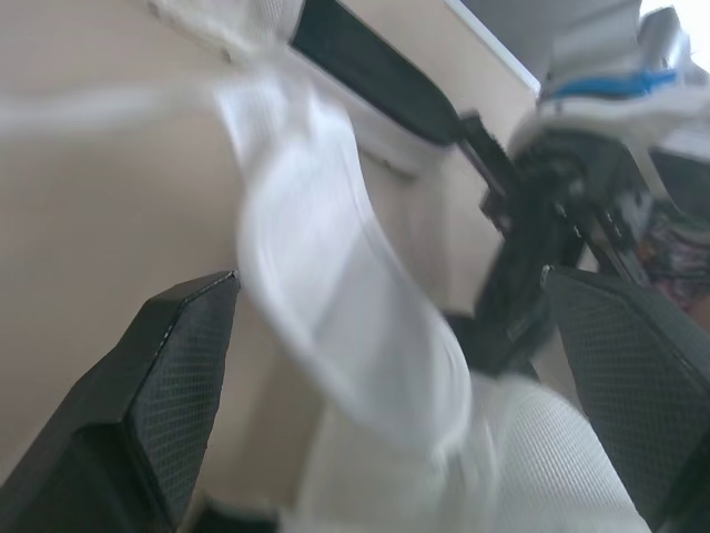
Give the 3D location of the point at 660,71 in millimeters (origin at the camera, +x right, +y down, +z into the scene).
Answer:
(131, -83, 187)

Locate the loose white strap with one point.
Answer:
[332,278]

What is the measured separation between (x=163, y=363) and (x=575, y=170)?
17.9cm

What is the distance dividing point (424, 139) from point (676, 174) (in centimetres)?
12.1

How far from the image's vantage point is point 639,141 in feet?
0.569

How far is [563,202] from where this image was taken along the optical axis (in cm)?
18.4

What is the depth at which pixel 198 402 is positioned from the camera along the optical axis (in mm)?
76

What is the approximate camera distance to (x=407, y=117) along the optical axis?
0.772ft

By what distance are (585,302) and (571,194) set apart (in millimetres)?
113

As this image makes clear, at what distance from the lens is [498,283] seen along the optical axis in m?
0.177

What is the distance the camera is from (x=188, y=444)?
71mm

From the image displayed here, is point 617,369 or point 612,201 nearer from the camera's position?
point 617,369

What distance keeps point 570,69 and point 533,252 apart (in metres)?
0.105

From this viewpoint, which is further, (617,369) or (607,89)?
(607,89)

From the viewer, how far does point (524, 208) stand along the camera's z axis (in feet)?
0.636

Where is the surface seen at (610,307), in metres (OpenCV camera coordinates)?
(0.044, 0.008, 0.076)

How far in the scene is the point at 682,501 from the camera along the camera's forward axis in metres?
0.062

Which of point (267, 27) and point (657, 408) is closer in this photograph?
point (657, 408)
